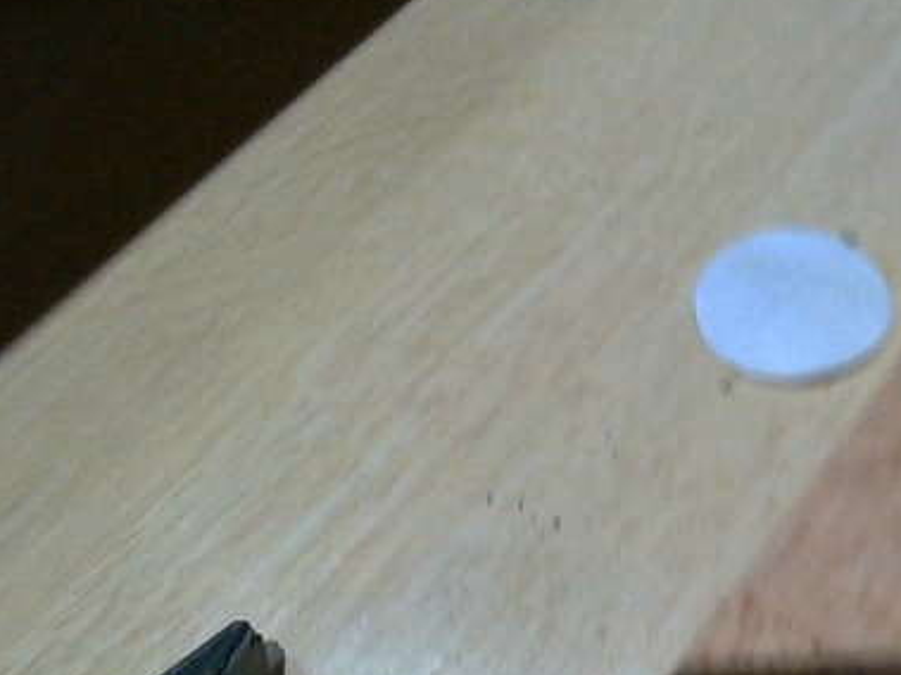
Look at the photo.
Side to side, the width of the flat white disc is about 1.0 in.
